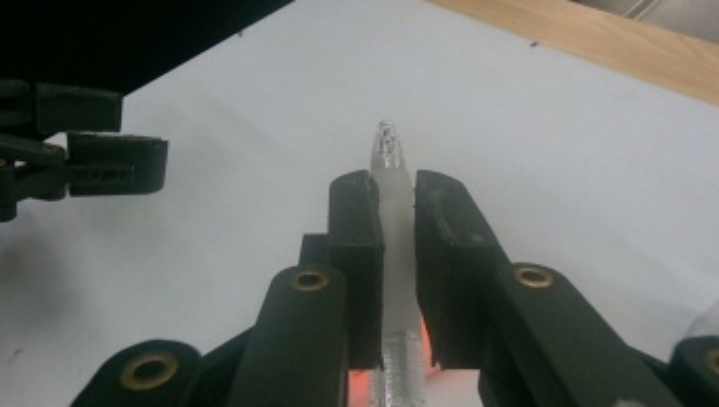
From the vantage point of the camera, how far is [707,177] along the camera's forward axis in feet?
0.79

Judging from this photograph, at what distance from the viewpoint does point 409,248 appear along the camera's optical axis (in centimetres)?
9.7

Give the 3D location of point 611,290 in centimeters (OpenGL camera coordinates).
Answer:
(11.4, -4.0, -20.5)

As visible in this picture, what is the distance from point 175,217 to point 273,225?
0.06 m

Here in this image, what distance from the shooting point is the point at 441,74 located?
321mm

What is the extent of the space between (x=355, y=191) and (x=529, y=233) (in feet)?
0.52

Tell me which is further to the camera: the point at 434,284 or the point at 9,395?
the point at 9,395

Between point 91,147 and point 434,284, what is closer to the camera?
point 434,284

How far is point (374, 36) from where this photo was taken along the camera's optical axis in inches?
14.24

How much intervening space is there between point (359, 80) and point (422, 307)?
262mm

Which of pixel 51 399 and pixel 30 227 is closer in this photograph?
pixel 51 399

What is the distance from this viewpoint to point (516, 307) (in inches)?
2.57

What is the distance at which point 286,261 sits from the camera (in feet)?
0.77

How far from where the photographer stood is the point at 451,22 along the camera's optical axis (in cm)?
36.1

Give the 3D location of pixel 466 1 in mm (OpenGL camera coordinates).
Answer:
(97, 184, -416)

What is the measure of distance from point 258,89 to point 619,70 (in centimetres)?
26.4

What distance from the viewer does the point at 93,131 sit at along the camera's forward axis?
253 mm
